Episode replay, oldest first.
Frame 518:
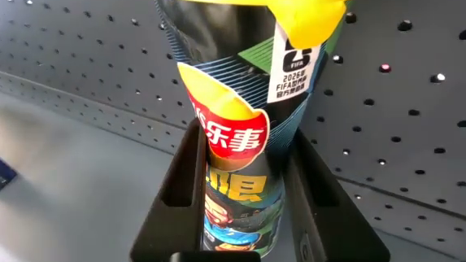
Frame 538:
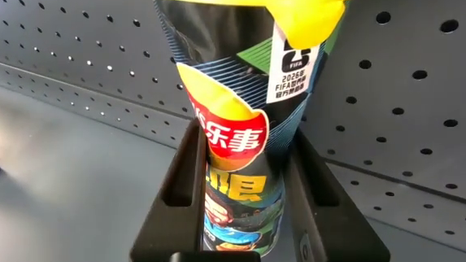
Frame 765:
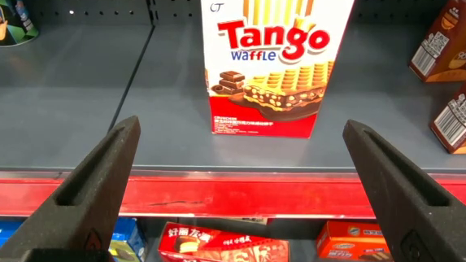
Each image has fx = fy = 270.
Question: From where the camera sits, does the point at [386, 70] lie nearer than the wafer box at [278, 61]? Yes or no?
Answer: no

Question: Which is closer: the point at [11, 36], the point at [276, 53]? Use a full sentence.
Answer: Between the point at [11, 36] and the point at [276, 53], the one that comes first in depth is the point at [276, 53].

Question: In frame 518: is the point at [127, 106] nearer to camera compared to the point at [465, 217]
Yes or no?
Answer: no

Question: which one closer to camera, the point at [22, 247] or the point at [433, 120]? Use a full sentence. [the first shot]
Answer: Between the point at [22, 247] and the point at [433, 120], the one more in the foreground is the point at [433, 120].

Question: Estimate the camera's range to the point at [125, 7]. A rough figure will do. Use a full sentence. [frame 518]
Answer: The depth of the point at [125, 7] is 20 cm.

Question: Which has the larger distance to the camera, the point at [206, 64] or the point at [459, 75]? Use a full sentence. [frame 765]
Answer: Given the point at [206, 64] and the point at [459, 75], the farther one from the lens is the point at [459, 75].

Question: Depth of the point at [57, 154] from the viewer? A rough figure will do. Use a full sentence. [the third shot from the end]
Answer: Measured from the camera, the point at [57, 154] is 36 cm away.

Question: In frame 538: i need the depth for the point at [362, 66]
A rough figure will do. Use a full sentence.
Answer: The estimated depth of the point at [362, 66] from the camera is 15 cm.

